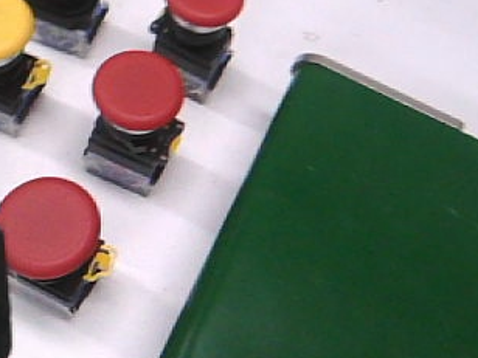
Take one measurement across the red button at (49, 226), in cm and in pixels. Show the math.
Physical size ≈ 3.7 cm
Opposite edges: (33, 179), (66, 273)
Apparent size = √((66 − 33)² + (273 − 179)²) = 100 px
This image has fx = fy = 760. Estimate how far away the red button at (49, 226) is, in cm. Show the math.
Distance = focal length × physical size / apparent size = 760 × 3.7 / 100 = 28.1 cm
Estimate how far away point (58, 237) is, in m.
0.276
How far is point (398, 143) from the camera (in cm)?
33.5
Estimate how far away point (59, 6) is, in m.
0.372
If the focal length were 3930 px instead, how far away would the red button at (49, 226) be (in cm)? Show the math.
Distance = focal length × physical size / apparent size = 3930 × 3.7 / 100 = 145.4 cm
